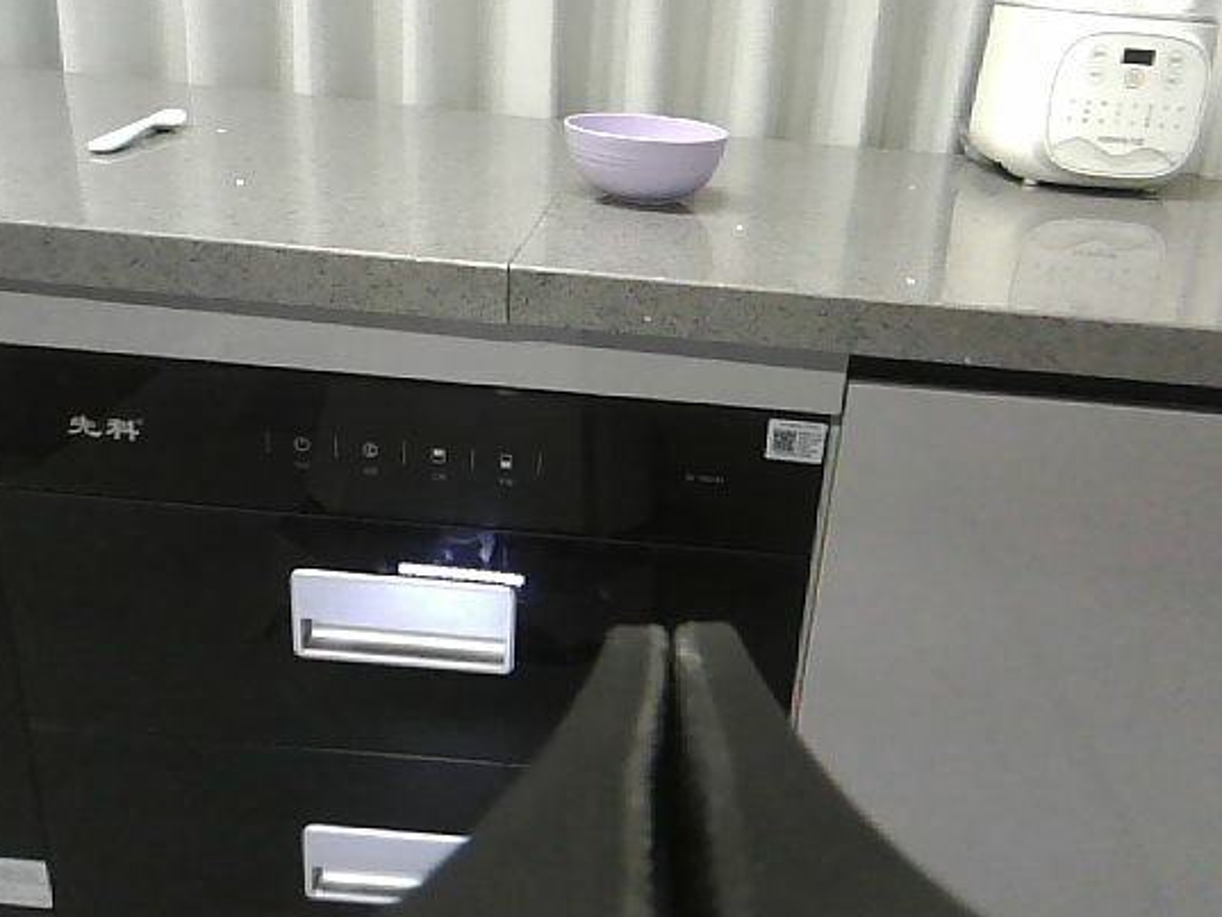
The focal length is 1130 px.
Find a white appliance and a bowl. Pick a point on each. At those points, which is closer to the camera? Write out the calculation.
White appliance: pixel (1102, 28), depth ≈ 106.2 cm
Bowl: pixel (638, 155), depth ≈ 87.3 cm
Compare the depths: 87.3 < 106.2
Answer: bowl
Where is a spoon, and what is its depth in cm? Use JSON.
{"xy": [167, 119], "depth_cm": 103.1}
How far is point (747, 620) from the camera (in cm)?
84.0
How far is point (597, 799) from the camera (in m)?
0.083
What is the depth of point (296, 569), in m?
0.836
